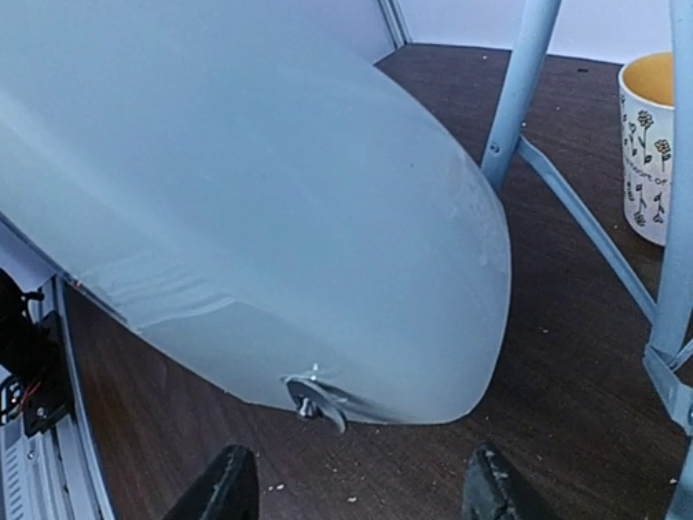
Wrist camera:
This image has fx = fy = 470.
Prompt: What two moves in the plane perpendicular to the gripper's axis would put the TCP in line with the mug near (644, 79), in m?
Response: Move the gripper 0.203 m to the right and 0.066 m up.

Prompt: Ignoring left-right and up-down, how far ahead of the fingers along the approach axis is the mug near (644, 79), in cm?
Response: Close to 22.7 cm.

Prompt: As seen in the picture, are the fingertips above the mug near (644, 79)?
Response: No.

